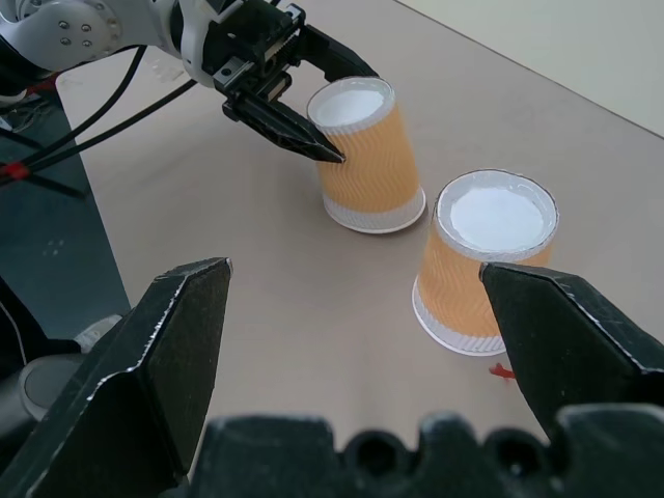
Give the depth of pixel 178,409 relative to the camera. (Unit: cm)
approximately 6.6 cm
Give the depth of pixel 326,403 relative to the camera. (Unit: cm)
approximately 23.2 cm
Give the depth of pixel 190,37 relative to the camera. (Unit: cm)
approximately 24.1 cm
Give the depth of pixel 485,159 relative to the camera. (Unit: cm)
approximately 33.0 cm
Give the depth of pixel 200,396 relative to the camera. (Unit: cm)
approximately 7.6 cm
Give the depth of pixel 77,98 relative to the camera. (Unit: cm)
approximately 46.6 cm
